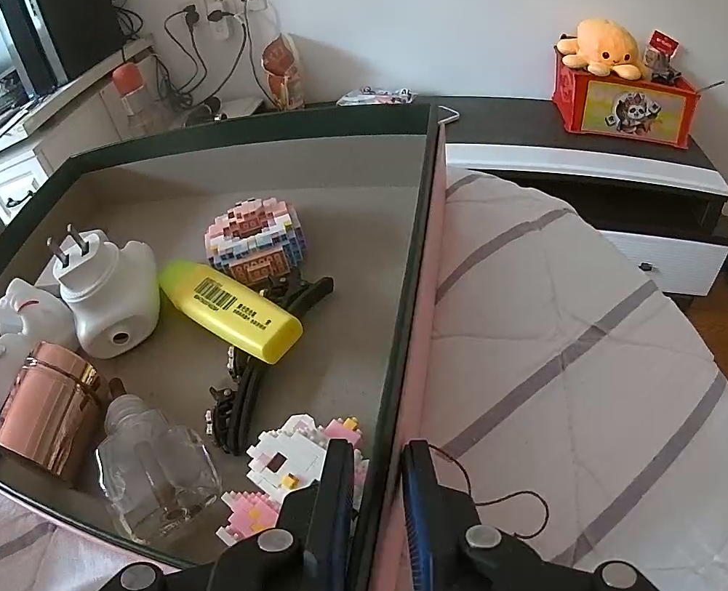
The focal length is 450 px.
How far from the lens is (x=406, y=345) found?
12.6cm

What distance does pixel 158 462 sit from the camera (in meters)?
0.13

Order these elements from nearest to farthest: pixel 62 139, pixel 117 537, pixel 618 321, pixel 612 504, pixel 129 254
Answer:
pixel 117 537, pixel 612 504, pixel 618 321, pixel 129 254, pixel 62 139

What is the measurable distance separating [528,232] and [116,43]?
4.089 feet

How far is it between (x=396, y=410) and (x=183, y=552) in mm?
96

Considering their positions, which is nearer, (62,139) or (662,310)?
(662,310)

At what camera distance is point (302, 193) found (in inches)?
10.83

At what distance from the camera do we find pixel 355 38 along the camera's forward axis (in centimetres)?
101.8

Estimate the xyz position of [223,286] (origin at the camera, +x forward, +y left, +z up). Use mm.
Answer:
(190, 61, 5)

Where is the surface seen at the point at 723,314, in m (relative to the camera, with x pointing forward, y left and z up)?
(0.969, -1.011, -0.022)

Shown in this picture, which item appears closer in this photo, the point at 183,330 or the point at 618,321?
the point at 618,321

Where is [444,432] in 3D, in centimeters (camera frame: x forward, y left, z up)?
(15.8, -3.0, -5.0)

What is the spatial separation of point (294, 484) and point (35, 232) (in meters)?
0.27

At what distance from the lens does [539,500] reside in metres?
0.13

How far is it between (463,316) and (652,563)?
0.421 feet

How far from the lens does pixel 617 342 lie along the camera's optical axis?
0.561 feet

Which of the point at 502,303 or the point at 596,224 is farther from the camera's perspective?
the point at 596,224

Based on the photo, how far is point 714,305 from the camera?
3.255 ft

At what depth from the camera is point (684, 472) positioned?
127 millimetres

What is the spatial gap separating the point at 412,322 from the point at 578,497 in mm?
85

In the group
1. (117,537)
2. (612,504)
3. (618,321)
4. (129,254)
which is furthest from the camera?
(129,254)

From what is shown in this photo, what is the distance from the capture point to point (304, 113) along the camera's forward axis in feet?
0.81
